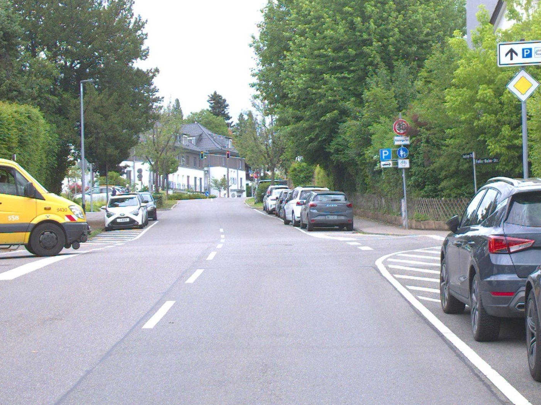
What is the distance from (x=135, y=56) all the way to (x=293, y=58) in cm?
846

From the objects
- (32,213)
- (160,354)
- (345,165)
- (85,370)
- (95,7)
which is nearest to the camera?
(85,370)

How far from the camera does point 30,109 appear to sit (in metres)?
48.0

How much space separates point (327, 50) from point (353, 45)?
1.61 meters

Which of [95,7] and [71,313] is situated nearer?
[71,313]

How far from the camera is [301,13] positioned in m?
68.7

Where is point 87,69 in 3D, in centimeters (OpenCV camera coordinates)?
(-850, -613, 6126)

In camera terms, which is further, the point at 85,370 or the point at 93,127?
the point at 93,127

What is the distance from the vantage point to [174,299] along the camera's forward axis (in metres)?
16.9

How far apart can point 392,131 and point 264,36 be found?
21.0 meters

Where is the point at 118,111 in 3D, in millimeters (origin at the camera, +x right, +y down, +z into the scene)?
(-6899, -4132, 60002)

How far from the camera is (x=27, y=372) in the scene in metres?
10.8

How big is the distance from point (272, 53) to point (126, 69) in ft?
37.3

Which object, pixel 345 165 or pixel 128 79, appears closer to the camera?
pixel 128 79

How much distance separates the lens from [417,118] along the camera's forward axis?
160 feet

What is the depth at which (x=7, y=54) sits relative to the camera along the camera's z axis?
55.5 metres

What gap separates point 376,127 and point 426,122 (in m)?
8.04

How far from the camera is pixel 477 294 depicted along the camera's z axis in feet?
42.3

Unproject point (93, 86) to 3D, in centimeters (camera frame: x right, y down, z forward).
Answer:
(-721, -471, 5367)

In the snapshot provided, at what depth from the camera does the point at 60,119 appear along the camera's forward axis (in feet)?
193

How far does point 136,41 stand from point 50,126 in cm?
1233

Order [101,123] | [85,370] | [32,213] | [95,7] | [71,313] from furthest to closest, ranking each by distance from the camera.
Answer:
[95,7], [101,123], [32,213], [71,313], [85,370]

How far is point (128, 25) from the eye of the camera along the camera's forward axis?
61385mm
